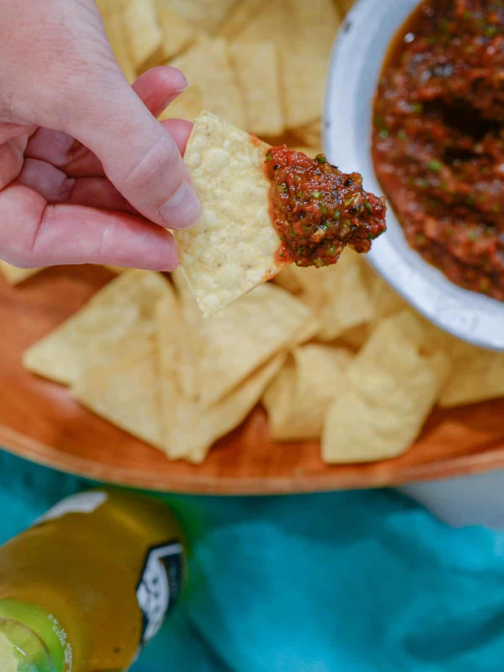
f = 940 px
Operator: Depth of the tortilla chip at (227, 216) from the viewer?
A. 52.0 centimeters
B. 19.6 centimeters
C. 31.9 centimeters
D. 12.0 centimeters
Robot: C
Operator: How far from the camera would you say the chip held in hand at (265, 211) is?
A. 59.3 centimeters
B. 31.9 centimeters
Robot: B
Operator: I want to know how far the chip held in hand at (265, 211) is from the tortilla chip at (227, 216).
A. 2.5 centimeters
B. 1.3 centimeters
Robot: B
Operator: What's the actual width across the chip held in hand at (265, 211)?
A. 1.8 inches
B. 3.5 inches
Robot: A
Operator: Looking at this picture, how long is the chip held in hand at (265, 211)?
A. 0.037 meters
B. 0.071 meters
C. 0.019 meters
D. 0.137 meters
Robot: B
